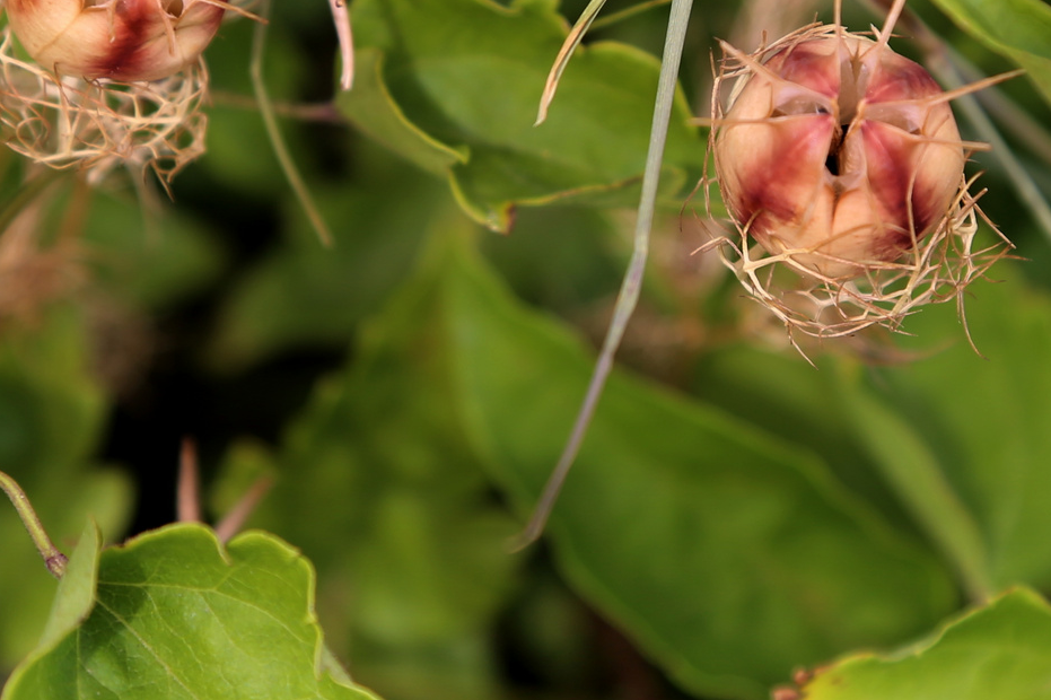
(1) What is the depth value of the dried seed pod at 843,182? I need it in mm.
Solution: 139 mm
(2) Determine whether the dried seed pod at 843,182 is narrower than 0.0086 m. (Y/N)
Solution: N
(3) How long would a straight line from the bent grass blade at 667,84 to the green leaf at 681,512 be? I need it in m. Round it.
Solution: 0.08 m
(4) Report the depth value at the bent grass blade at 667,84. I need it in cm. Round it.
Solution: 14 cm
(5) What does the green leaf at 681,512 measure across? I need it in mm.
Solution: 26 mm
